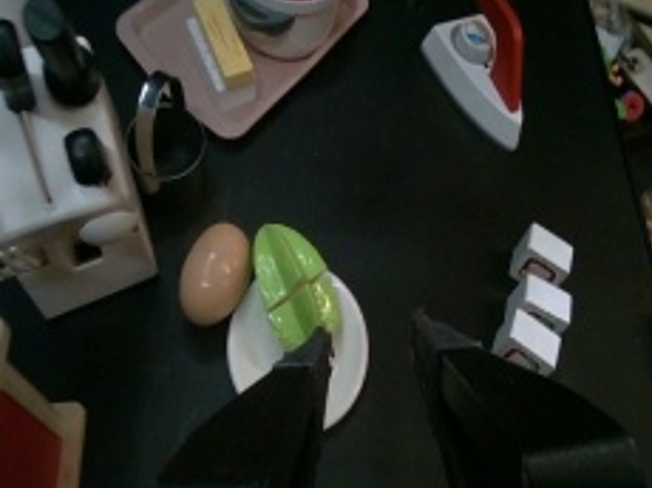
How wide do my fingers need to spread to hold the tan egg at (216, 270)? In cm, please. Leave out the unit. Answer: 4.5
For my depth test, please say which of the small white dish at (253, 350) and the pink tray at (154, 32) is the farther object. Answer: pink tray
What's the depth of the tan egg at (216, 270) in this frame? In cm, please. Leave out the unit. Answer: 29.8
